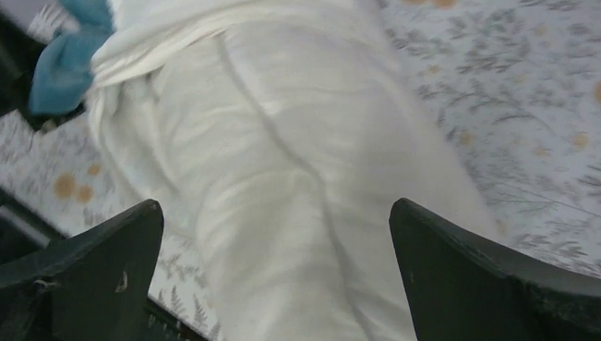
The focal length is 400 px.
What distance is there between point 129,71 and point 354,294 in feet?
0.65

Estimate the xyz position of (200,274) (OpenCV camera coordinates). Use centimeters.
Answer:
(-12.8, 13.3, 50.9)

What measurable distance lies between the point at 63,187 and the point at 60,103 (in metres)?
0.33

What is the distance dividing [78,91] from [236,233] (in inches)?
7.86

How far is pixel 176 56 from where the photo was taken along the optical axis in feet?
0.82

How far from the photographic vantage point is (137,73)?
10.16 inches

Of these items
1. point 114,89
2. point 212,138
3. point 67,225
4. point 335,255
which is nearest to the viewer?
point 335,255

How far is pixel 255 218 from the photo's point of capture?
0.22 m

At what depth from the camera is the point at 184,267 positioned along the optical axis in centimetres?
51.6

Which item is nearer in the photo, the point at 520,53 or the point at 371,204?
the point at 371,204

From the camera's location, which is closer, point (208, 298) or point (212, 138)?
point (212, 138)

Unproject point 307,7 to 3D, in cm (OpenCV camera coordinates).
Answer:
(0.4, -10.2, 24.8)

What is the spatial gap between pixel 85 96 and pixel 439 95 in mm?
394

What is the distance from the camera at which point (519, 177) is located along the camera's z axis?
1.506 feet

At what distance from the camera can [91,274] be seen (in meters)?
0.09

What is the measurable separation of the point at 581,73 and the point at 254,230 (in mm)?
453

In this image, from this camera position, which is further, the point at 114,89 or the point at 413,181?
the point at 114,89

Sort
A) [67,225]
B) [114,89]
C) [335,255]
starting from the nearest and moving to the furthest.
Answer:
[335,255], [114,89], [67,225]

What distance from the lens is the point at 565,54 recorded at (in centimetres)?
47.8

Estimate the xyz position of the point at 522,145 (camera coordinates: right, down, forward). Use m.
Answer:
(0.252, -0.029, 0.466)

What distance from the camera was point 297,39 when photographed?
8.98 inches

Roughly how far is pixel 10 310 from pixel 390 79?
0.21 m

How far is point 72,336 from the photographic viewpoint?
0.272 ft
